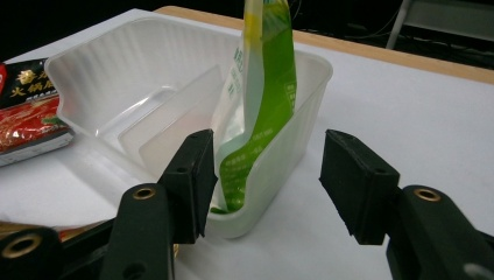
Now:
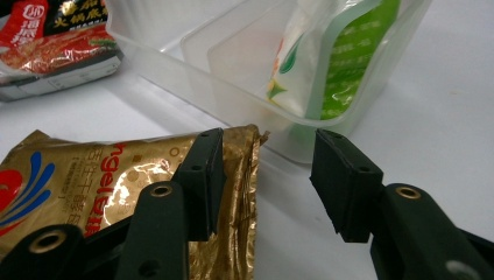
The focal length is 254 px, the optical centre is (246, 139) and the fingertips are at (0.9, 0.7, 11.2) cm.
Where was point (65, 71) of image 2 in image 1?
[17, 149]
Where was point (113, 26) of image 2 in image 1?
[64, 109]
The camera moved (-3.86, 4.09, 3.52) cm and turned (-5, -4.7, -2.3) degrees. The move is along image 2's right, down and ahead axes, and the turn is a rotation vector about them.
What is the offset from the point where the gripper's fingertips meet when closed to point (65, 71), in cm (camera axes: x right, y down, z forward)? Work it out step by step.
In image 1: (17, 149)
Lens distortion: small
With the camera's turn undone = (17, 149) rotated by (5, 4.7, 2.3) degrees = (52, 119)
Shift in y = 119 - 71 = 48 px
Pixels from centre = 119 - 139 = -20 px
Depth = (focal length * move down - pixels from centre * move ahead) / shift = (254 * 4.09 - (-20) * 3.52) / 48 = (1038.86 - (-70.4)) / 48 = 1109.26 / 48 = 23.1 cm
Right of the camera: about -16.6 cm
Down from the camera: about -6.3 cm
Offset = (right, down, depth) - fingertips = (-16.6, -6.3, 23.1) - (0.9, 0.7, 11.2) = (-17.5, -7.0, 11.9) cm
Between the fingers? no
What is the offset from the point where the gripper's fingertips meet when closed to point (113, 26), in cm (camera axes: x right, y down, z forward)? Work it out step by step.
In image 1: (64, 109)
Lens distortion: small
With the camera's turn undone = (64, 109) rotated by (5, 4.7, 2.3) degrees = (93, 82)
Shift in y = 82 - 26 = 56 px
Pixels from centre = 82 - 139 = -57 px
Depth = (focal length * move down - pixels from centre * move ahead) / shift = (254 * 4.09 - (-57) * 3.52) / 56 = (1038.86 - (-200.64)) / 56 = 1239.5 / 56 = 22.1 cm
Right of the camera: about -11.7 cm
Down from the camera: about -10.0 cm
Offset = (right, down, depth) - fingertips = (-11.7, -10.0, 22.1) - (0.9, 0.7, 11.2) = (-12.6, -10.7, 10.9) cm
Between the fingers? no
